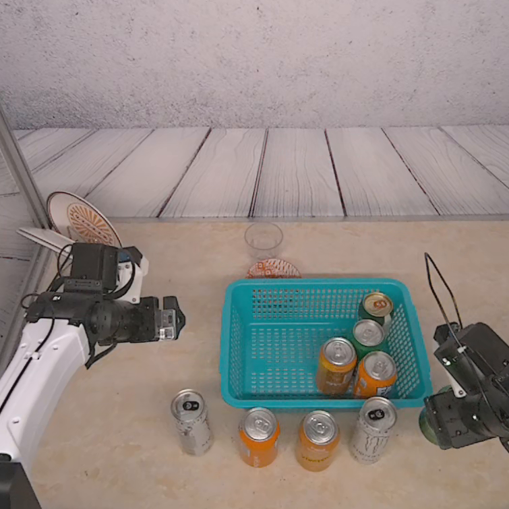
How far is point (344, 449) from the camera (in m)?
0.88
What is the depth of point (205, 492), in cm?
83.8
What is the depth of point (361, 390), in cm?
87.4
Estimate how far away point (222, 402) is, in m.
0.83
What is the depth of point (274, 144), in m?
1.11
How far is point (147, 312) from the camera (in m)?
0.76
